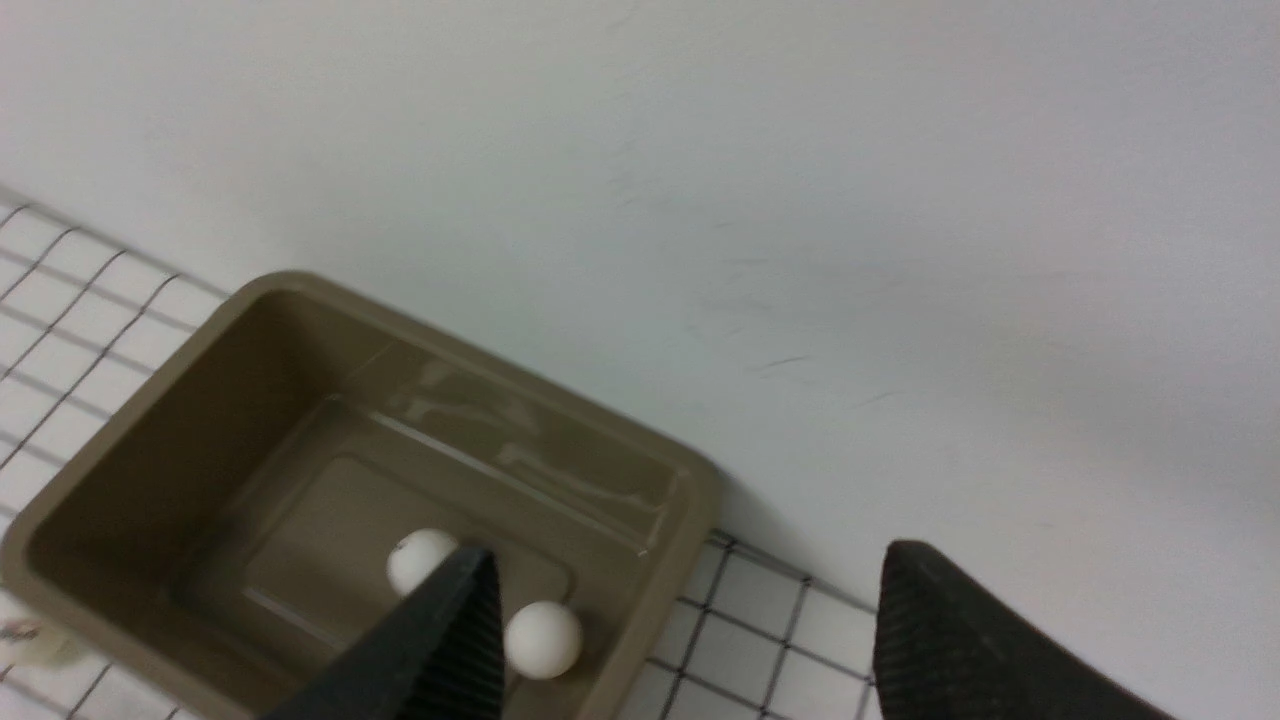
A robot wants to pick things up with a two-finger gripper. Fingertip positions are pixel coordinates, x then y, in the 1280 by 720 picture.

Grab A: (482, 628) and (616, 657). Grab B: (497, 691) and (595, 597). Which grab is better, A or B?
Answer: B

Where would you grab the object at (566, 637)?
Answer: [[502, 685], [591, 604]]

